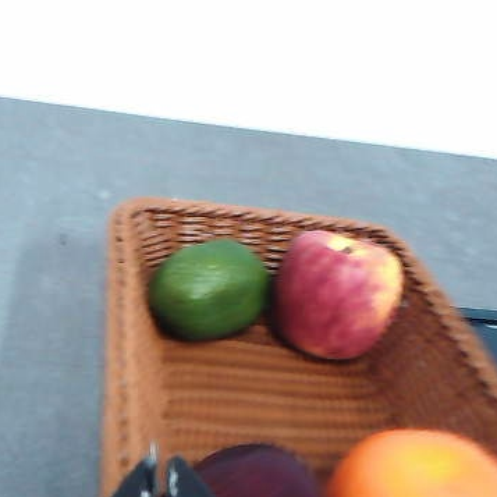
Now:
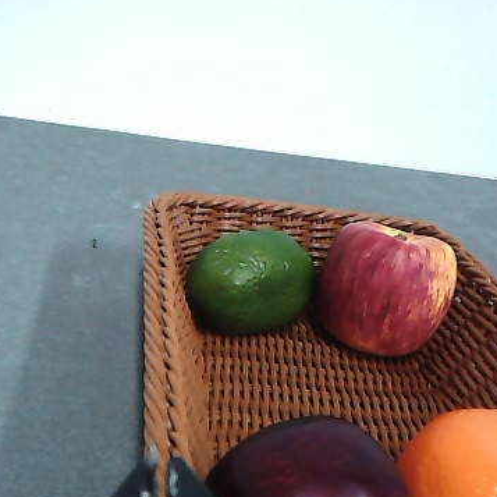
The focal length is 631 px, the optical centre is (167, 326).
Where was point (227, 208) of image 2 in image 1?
[189, 213]
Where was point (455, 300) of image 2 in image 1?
[401, 304]
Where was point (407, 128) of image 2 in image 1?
[375, 105]
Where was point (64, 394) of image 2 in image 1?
[33, 404]
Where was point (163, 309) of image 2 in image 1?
[121, 335]
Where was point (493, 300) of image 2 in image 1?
[433, 310]
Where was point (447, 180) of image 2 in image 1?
[413, 156]
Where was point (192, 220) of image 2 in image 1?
[156, 226]
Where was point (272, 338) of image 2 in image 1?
[229, 342]
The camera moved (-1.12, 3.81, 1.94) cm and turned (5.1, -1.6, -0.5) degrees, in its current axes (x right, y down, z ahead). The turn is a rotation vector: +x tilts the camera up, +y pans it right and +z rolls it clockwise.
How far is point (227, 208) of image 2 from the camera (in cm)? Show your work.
In image 1: (189, 213)
Lens distortion: small
With the camera's turn undone = (189, 213) rotated by (-5.1, 1.6, 0.5) degrees = (207, 270)
Shift in y = 270 − 208 = 62 px
Pixels from centre = 270 − 326 = -56 px
Depth = (focal length × move down − pixels from centre × move ahead) ÷ shift = (631 × 3.81 − (-56) × 1.94) ÷ 62 = (2404.11 − (-108.64)) ÷ 62 = 2512.75 ÷ 62 = 40.5 cm
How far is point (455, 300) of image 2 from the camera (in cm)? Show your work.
In image 1: (401, 304)
Lens distortion: small
With the camera's turn undone = (401, 304) rotated by (-5.1, 1.6, 0.5) degrees = (421, 362)
Shift in y = 362 − 300 = 62 px
Pixels from centre = 362 − 326 = 36 px
Depth = (focal length × move down − pixels from centre × move ahead) ÷ shift = (631 × 3.81 − 36 × 1.94) ÷ 62 = (2404.11 − 69.84) ÷ 62 = 2334.27 ÷ 62 = 37.6 cm
